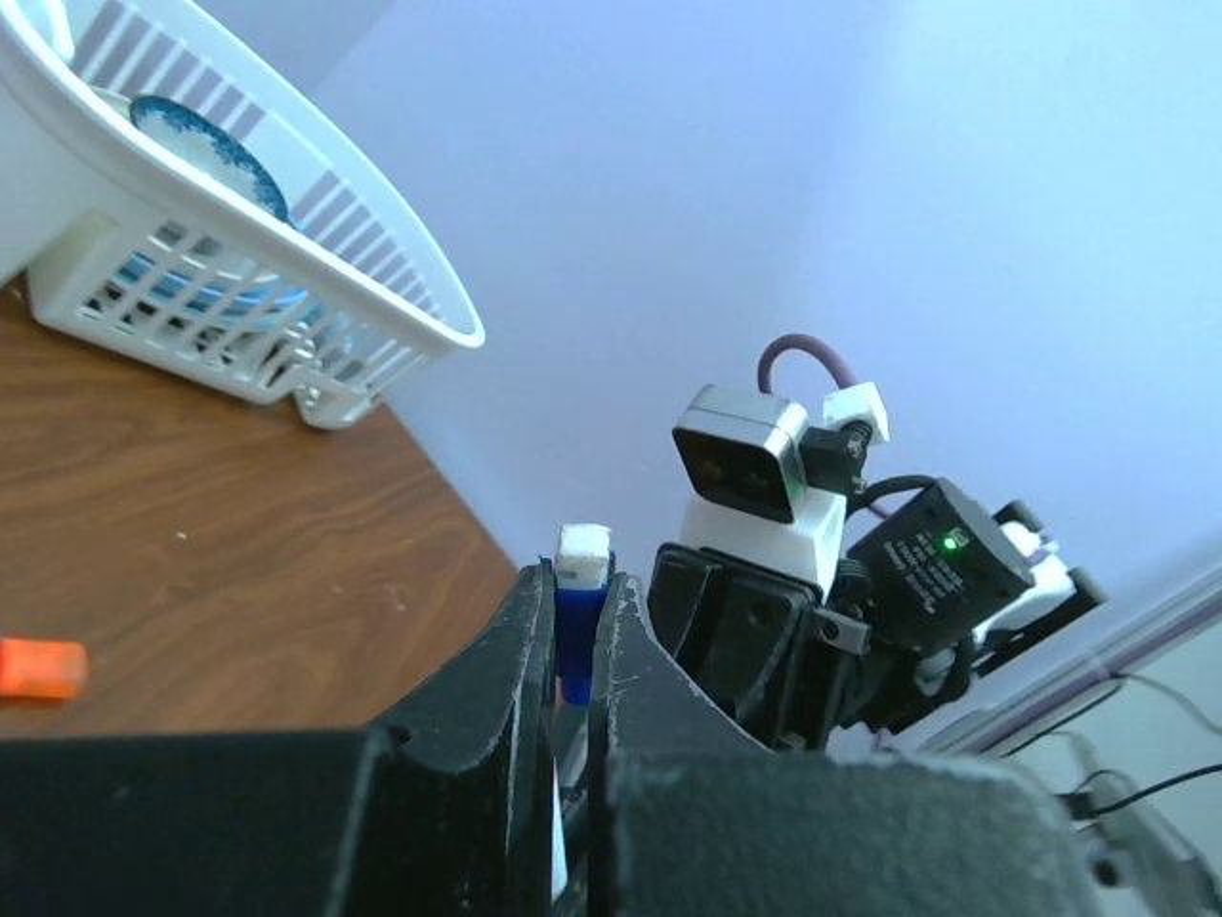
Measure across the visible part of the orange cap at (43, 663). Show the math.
True size ≈ 2.5 cm
Opposite edges: (43, 640), (43, 698)
Size in pixels = 698 − 640 = 58 px
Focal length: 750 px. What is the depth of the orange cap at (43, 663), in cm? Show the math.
Distance from the camera = focal length × true size / size in pixels = 750 × 2.5 / 58 = 32.3 cm
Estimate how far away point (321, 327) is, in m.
0.555
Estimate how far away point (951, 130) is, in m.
0.728
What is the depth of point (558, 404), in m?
0.851
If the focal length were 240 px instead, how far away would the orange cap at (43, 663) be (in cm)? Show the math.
Distance from the camera = focal length × true size / size in pixels = 240 × 2.5 / 58 = 10.3 cm
